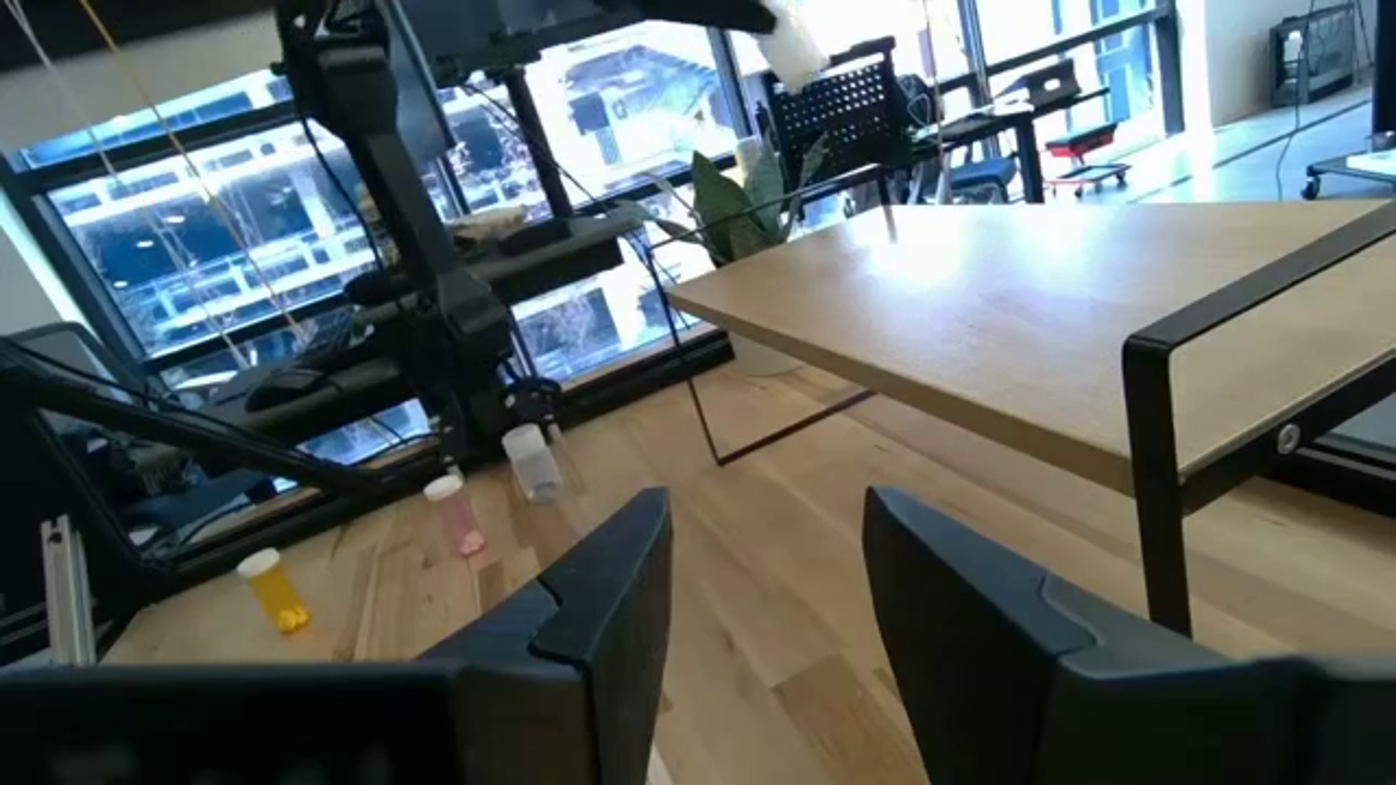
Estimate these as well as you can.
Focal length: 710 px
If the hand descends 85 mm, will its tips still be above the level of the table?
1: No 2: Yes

2: Yes

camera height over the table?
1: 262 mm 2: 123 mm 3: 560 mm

1: 262 mm

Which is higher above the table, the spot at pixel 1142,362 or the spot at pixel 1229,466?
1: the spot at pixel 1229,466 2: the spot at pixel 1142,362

2: the spot at pixel 1142,362

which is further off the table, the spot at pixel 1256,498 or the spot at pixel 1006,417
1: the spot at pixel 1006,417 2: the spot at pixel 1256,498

1: the spot at pixel 1006,417

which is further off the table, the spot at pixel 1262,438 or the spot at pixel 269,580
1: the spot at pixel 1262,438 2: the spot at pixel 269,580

1: the spot at pixel 1262,438

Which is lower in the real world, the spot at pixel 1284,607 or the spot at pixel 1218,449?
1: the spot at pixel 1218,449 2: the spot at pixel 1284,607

2: the spot at pixel 1284,607

